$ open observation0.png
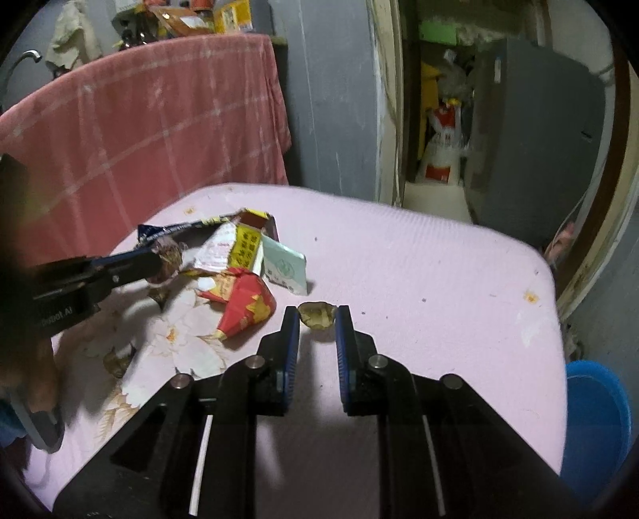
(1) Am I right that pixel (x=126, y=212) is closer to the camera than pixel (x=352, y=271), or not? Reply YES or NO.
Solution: NO.
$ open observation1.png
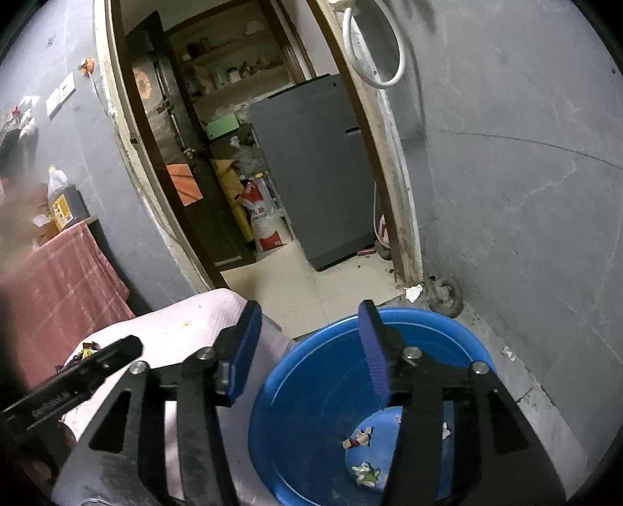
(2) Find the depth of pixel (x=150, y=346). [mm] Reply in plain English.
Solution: It's 249 mm away.
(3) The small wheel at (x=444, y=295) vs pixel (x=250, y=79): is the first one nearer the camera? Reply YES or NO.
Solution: YES.
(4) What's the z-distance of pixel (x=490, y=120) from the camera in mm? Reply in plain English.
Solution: 330 mm, roughly.
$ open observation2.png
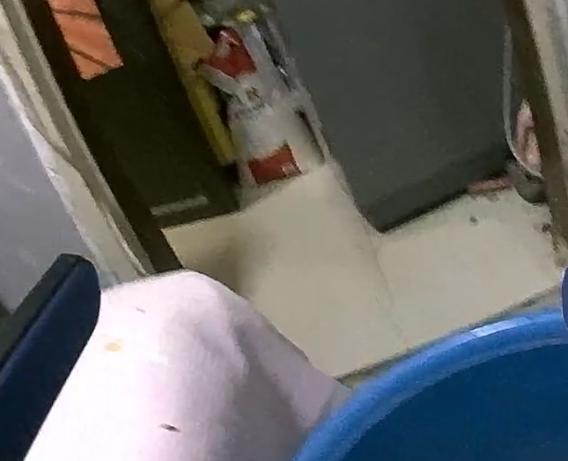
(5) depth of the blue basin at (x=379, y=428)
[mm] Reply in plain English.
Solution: That's 323 mm.
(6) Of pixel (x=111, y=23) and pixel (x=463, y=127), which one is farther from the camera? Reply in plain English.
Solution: It's pixel (x=111, y=23).
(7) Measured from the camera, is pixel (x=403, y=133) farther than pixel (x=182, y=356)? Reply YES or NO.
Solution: YES.
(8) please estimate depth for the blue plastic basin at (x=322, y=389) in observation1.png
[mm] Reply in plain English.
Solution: Somewhere near 312 mm.
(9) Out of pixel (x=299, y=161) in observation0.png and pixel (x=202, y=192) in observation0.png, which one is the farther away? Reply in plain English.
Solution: Pixel (x=299, y=161) in observation0.png, I'd say.
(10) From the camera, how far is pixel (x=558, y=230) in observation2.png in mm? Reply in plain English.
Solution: 912 mm from the camera.
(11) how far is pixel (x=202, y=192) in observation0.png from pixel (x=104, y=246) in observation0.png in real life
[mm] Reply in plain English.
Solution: ~159 mm
